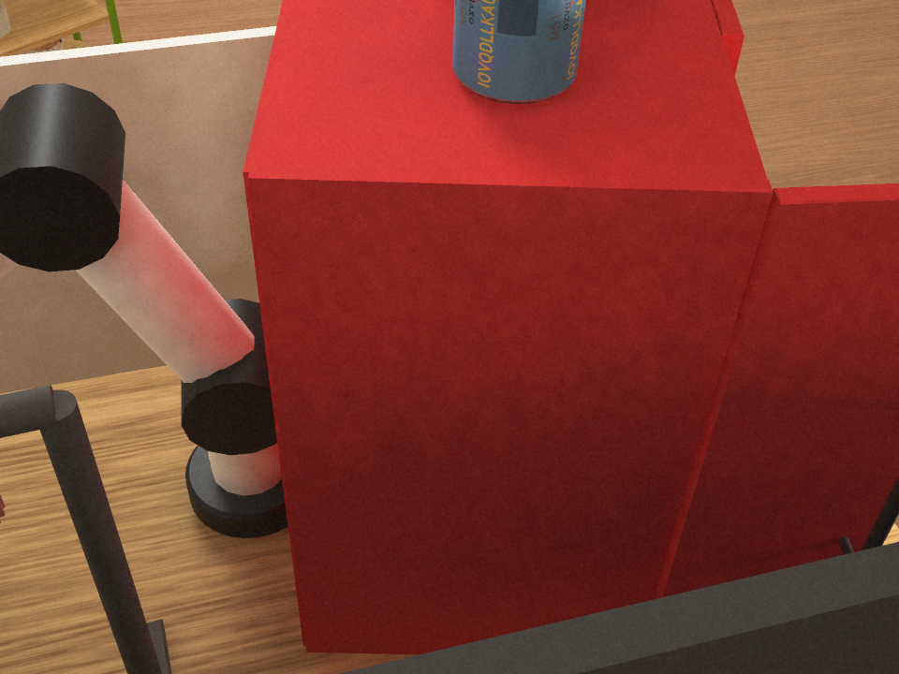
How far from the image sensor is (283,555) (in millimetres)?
1003

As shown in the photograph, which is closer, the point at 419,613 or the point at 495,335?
the point at 495,335

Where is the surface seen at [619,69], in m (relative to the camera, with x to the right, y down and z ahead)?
(0.103, -0.162, 0.673)

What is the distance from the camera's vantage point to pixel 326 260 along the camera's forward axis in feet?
2.06

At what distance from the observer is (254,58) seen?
1344mm

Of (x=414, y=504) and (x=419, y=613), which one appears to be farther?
(x=419, y=613)

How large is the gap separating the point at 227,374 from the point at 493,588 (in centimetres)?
26.9

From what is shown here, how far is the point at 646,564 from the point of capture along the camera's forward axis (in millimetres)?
839

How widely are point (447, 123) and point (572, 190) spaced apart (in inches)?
3.46

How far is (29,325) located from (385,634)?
2.806ft

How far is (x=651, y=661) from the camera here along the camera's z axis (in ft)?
1.25

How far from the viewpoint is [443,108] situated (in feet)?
2.09

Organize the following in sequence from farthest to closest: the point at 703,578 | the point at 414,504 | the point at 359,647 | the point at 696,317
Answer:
the point at 359,647 → the point at 703,578 → the point at 414,504 → the point at 696,317

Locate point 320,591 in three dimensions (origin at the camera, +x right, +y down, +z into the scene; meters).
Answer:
(-0.101, 0.199, 0.869)

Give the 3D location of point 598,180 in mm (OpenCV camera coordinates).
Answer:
(80, -84, 593)

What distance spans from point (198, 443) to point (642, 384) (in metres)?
0.40

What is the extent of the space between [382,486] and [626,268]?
0.25 meters

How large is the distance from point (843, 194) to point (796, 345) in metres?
0.11

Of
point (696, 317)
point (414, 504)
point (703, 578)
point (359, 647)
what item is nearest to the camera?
point (696, 317)

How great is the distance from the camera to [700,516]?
78.3cm

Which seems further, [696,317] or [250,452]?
[250,452]

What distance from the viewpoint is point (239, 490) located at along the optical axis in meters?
1.00

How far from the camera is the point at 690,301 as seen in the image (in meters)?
0.65
